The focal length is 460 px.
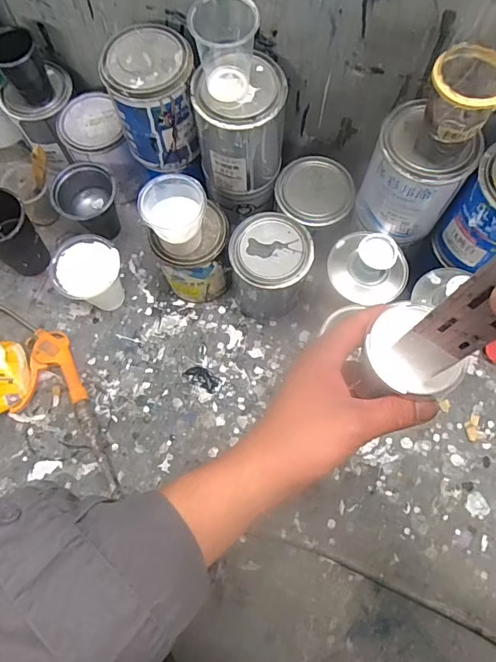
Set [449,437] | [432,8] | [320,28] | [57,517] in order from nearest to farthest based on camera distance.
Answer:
1. [57,517]
2. [432,8]
3. [320,28]
4. [449,437]

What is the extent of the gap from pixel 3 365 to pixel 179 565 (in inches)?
19.77

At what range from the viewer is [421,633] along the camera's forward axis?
581 millimetres

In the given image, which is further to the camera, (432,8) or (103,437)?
(103,437)

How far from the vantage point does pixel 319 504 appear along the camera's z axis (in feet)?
2.070

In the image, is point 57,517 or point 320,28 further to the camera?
point 320,28

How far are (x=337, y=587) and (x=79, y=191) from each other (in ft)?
2.205

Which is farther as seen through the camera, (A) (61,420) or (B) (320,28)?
(A) (61,420)

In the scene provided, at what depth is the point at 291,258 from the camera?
59.6cm

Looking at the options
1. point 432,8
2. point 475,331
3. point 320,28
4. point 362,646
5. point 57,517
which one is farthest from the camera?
point 362,646

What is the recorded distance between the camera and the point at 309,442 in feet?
0.914

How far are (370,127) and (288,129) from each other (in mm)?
116

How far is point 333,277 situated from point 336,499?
0.304 metres

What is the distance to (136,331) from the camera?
71.3 cm

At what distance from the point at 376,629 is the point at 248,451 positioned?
46.0 centimetres

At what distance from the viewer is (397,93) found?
1.755 ft

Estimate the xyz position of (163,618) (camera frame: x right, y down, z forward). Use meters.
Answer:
(-0.047, 0.160, 0.257)

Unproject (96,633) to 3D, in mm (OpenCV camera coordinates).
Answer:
(-77, 154, 235)

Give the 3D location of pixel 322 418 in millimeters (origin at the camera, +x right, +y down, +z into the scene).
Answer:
(45, 53, 282)

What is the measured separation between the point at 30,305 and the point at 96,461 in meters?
0.273

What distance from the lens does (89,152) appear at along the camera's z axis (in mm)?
672

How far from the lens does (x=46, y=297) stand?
28.74 inches

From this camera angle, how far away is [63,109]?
0.687 meters
